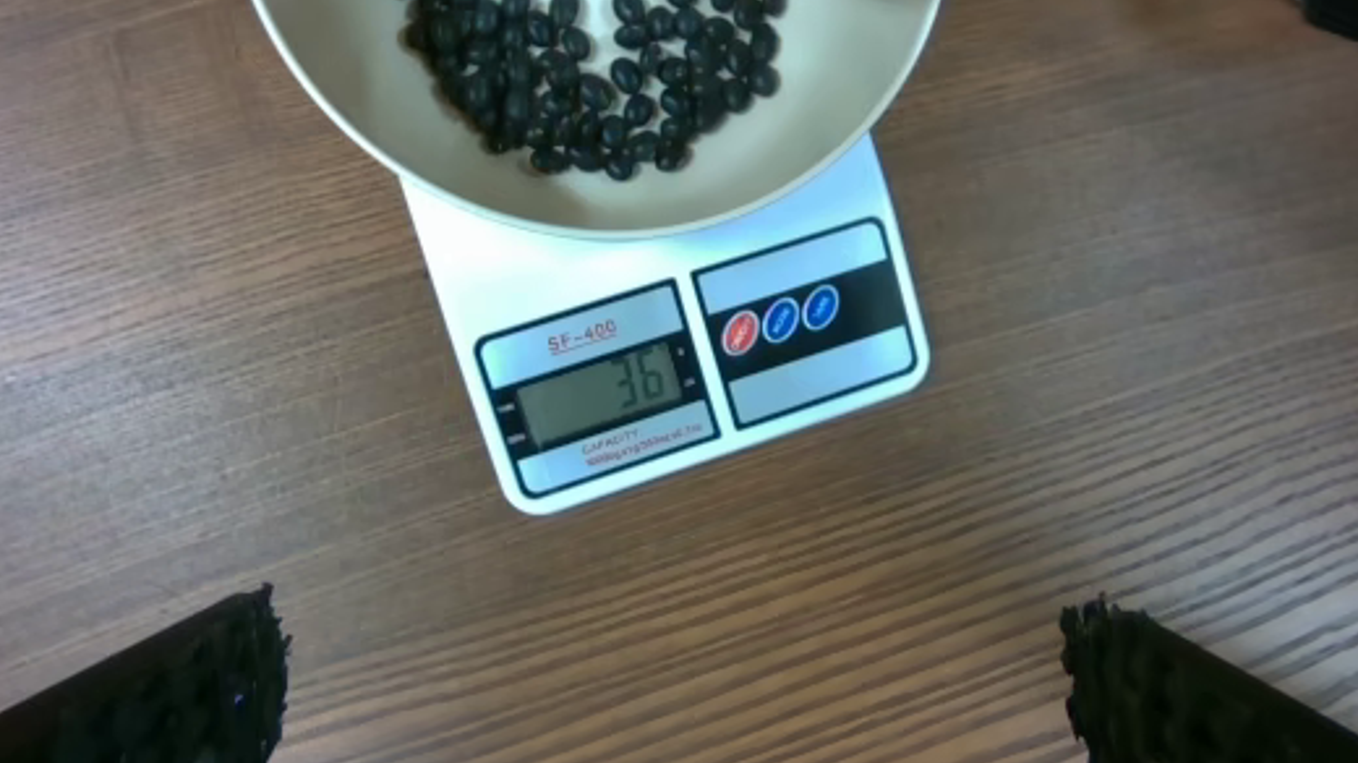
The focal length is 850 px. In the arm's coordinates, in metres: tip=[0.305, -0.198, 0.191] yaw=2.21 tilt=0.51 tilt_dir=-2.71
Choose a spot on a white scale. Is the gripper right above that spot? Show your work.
White scale: pixel (656, 354)
Spot straight below the gripper: (627, 469)
Offset right in the picture ~ 0.009 m
Offset up in the picture ~ 0.038 m
Picture right, in the arm's axes = (cos(yaw), sin(yaw)) = (cos(2.21), sin(2.21)) = (-0.597, 0.803)
Picture up, in the arm's axes = (-sin(yaw), cos(yaw)) = (-0.803, -0.597)
Move = offset right * picture right + offset up * picture up = 0.009 * (-0.597, 0.803) + 0.038 * (-0.803, -0.597) = (-0.036, -0.015) m
Target = tip + move = (0.305, -0.198) + (-0.036, -0.015) = (0.269, -0.213) m
Length of the move = sqrt((-0.036)**2 + (-0.015)**2) = 0.039 m
Lined up (within 0.02 m)? 0.039 >= 0.02, so no
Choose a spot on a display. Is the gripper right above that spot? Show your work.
Display: pixel (575, 401)
Spot straight below the gripper: (627, 469)
Offset right in the picture ~ -0.018 m
Offset up in the picture ~ 0.022 m
Picture right, in the arm's axes = (cos(yaw), sin(yaw)) = (cos(2.21), sin(2.21)) = (-0.597, 0.803)
Picture up, in the arm's axes = (-sin(yaw), cos(yaw)) = (-0.803, -0.597)
Move = offset right * picture right + offset up * picture up = -0.018 * (-0.597, 0.803) + 0.022 * (-0.803, -0.597) = (-0.007, -0.028) m
Target = tip + move = (0.305, -0.198) + (-0.007, -0.028) = (0.298, -0.226) m
Length of the move = sqrt((-0.007)**2 + (-0.028)**2) = 0.029 m
Lined up (within 0.02 m)? 0.029 >= 0.02, so no
